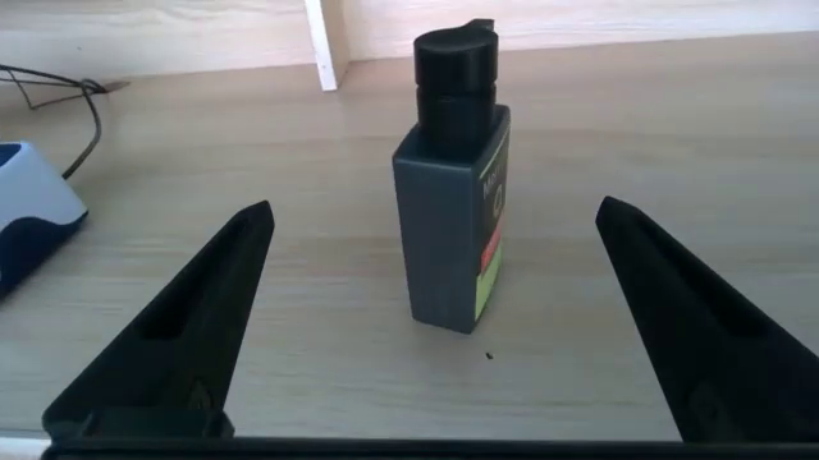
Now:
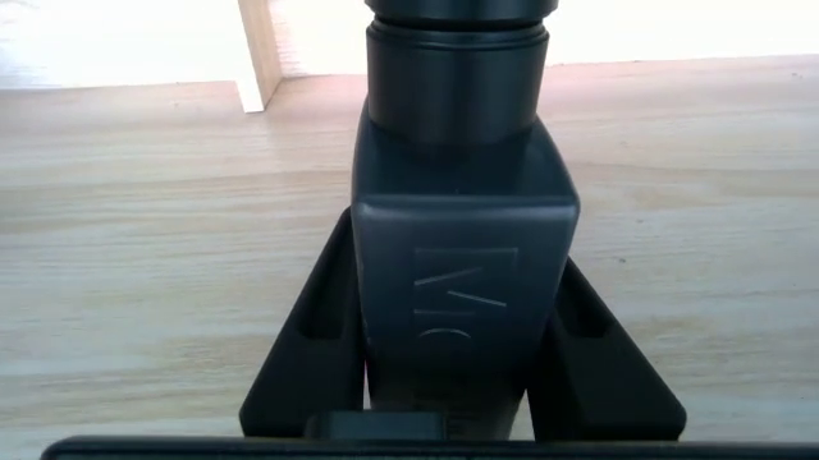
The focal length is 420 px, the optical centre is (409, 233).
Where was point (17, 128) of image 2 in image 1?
[159, 101]
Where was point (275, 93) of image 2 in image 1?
[346, 74]
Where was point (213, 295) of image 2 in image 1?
[305, 213]
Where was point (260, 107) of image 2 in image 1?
[334, 87]
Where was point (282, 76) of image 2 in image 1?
[350, 59]
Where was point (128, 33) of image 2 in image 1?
[234, 26]
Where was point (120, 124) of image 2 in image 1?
[231, 99]
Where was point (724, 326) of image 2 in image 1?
hidden
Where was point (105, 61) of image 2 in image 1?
[216, 48]
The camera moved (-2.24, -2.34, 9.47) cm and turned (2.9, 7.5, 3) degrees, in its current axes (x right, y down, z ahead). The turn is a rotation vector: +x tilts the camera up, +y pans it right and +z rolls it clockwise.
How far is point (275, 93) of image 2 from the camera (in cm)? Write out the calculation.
In image 1: (346, 74)
Lens distortion: small
Without the rotation = (346, 74) rotated by (-2.9, -7.5, -3) degrees = (282, 99)
Parallax in x = 282 − 275 = 7 px, too small to triangulate
Estimated depth ≈ 40.6 cm
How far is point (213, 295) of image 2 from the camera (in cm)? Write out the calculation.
In image 1: (305, 213)
Lens distortion: small
Without the rotation = (305, 213) rotated by (-2.9, -7.5, -3) degrees = (244, 241)
Parallax in y = 241 − 295 = -54 px
Pixels from centre = 241 − 233 = 8 px
Depth = (focal length × move down − pixels from centre × move ahead) / parallax = (420 × (-2.34) − 8 × 9.47) / (-54) = (-982.8 − 75.76) / (-54) = -1058.56 / (-54) = 19.6 cm
